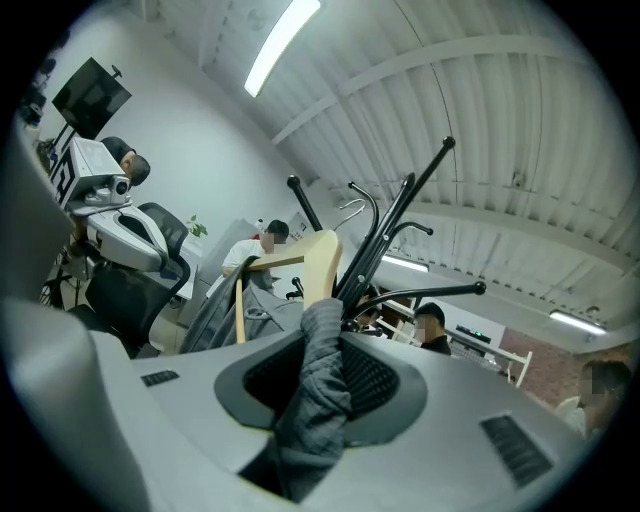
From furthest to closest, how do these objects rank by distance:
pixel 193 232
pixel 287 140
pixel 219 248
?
pixel 287 140 > pixel 219 248 > pixel 193 232

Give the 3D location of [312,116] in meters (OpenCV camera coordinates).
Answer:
(-0.104, -1.410, 1.222)

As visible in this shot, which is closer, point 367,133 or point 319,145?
point 367,133

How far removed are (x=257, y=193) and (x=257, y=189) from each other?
0.189 ft

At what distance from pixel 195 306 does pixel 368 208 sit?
267.9cm

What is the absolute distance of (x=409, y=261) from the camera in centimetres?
220.3

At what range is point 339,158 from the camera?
1.783m

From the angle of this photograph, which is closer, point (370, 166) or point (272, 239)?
point (272, 239)

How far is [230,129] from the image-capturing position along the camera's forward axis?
1452 millimetres

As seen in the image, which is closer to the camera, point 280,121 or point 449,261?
point 280,121

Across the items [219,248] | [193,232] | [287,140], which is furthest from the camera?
[287,140]

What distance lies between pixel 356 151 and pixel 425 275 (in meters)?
2.720

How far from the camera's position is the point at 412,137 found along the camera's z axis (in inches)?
40.32

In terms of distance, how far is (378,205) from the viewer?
2.026m

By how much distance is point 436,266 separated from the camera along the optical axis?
7.873 feet

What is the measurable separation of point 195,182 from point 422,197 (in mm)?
2755

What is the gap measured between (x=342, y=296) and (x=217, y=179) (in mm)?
2167

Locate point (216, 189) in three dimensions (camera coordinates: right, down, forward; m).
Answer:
(-1.359, -0.825, 1.605)

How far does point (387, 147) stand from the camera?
1271 millimetres

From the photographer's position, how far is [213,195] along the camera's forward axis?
1601 mm

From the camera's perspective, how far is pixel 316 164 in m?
2.121

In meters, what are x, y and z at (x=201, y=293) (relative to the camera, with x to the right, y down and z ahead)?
(-1.337, 0.439, 1.369)

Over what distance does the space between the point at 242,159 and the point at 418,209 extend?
92.36 inches
